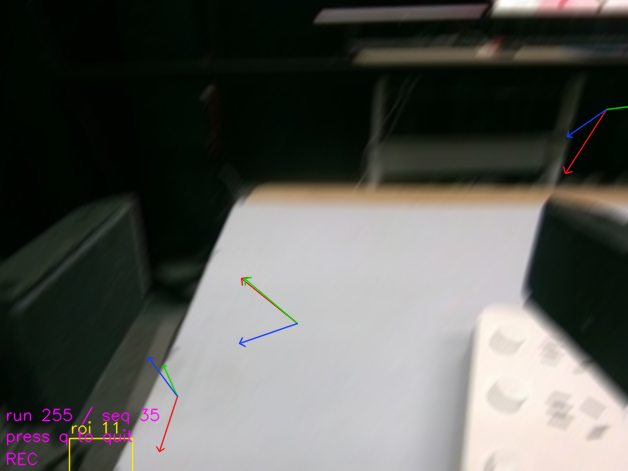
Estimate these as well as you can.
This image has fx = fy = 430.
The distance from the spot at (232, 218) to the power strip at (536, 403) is 346mm.
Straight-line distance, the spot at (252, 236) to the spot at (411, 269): 160mm.
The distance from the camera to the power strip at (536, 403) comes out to 202mm.
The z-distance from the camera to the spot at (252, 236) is 430mm.
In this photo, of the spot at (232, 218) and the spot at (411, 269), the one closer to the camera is the spot at (411, 269).
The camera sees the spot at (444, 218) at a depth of 468mm.
